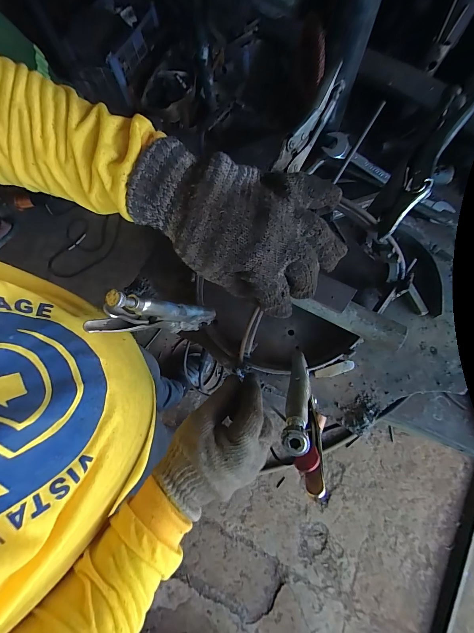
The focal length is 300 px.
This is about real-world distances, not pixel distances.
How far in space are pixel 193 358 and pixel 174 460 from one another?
89.2cm

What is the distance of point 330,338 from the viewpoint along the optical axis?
1.211 feet

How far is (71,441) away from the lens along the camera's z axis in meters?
0.224

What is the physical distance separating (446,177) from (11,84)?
0.512 meters

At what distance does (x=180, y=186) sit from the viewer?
215 mm

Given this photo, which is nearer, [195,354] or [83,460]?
[83,460]

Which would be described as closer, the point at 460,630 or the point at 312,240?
the point at 312,240

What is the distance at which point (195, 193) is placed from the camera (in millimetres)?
209

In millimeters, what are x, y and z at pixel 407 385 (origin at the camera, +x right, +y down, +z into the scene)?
(195, 77, 359)

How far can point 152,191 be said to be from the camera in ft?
0.699

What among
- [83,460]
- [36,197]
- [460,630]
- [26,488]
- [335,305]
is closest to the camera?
[26,488]

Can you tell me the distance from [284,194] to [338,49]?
23.1 cm

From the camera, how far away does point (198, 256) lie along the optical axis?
234 mm

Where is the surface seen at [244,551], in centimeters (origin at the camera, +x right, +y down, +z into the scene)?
(2.3, 78.5, 106.7)

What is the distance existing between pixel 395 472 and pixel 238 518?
56.0 cm

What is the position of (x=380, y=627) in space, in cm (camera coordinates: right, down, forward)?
(43.0, 93.1, 99.3)

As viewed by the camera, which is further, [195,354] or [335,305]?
[195,354]

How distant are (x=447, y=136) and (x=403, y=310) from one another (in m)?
0.193

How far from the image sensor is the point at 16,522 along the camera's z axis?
196mm

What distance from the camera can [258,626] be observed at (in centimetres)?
101.9

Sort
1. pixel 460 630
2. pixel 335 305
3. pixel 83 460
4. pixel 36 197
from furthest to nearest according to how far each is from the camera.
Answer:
1. pixel 36 197
2. pixel 460 630
3. pixel 335 305
4. pixel 83 460

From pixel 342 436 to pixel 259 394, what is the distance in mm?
917

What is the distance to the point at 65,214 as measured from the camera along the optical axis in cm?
136.2
